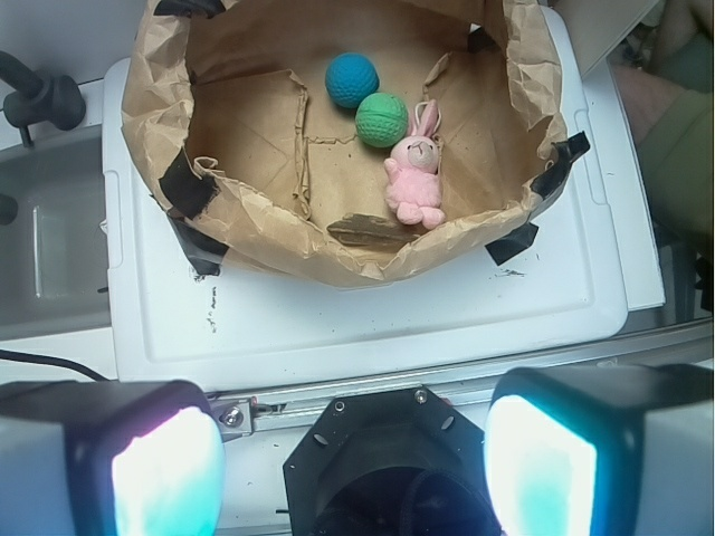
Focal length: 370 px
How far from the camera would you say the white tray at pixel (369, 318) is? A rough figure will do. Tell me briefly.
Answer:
288 millimeters, roughly.
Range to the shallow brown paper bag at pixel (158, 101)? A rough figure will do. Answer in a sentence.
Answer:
The depth is 204 millimeters.
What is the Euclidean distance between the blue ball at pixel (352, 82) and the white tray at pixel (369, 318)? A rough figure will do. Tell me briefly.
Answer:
approx 180 millimeters
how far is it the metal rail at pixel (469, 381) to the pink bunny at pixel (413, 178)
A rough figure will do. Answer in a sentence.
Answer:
It comes to 159 millimeters.
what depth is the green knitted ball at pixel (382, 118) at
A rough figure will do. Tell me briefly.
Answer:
Close to 265 millimeters.
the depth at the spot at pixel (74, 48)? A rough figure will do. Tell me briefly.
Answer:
Approximately 288 millimeters.
